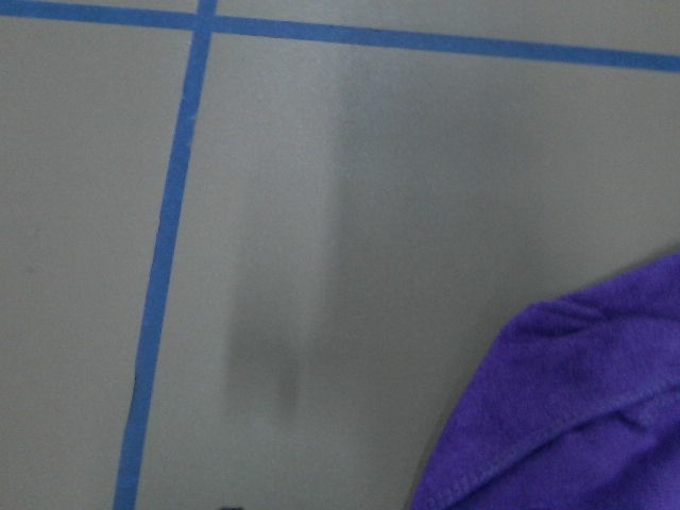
Input: How distant is the spot at column 341, row 442 from the spot at column 27, row 28?
A) 26 centimetres B) 14 centimetres C) 8 centimetres
Output: A
Input: The spot at column 27, row 28 is how far from the camera?
A) 8 centimetres B) 25 centimetres C) 15 centimetres
Output: B
Input: how far away is the spot at column 70, row 354 from the camera in this shot
A) 15 centimetres B) 23 centimetres
Output: B
